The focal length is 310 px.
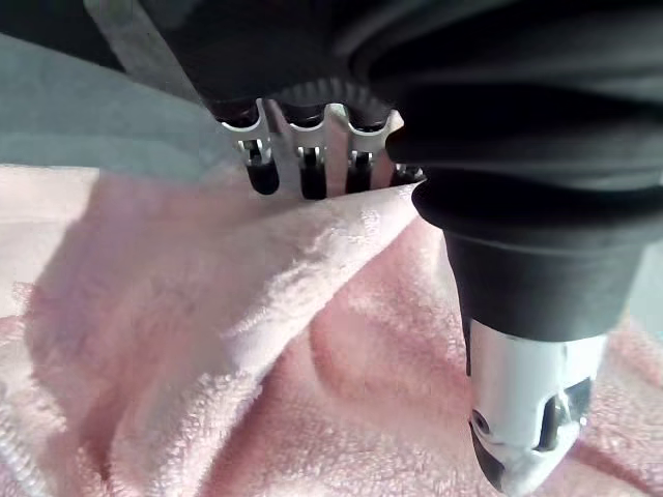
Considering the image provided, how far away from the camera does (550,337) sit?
6.7 cm

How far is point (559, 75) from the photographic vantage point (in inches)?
1.88

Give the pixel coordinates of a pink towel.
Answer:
(238, 373)

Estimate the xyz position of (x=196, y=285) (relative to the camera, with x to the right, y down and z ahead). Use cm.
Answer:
(-6.3, 1.2, 13.6)

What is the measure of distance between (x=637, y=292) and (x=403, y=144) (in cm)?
19.1

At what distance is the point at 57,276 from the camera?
0.474 feet

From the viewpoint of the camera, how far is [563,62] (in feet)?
0.152

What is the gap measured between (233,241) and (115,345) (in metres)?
0.065

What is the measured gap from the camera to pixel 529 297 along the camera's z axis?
0.066 m

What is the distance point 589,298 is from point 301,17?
84 millimetres

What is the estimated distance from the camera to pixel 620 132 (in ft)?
0.151

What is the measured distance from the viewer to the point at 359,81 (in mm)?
77

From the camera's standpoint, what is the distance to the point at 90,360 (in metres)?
0.129

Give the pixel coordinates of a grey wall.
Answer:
(93, 115)

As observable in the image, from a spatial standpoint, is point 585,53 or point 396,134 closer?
point 585,53

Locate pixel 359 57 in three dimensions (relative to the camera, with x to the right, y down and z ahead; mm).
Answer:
(4, -45, 70)

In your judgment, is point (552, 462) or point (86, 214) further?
point (86, 214)

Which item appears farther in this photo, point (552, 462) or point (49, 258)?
point (49, 258)

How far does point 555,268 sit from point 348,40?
6.4cm
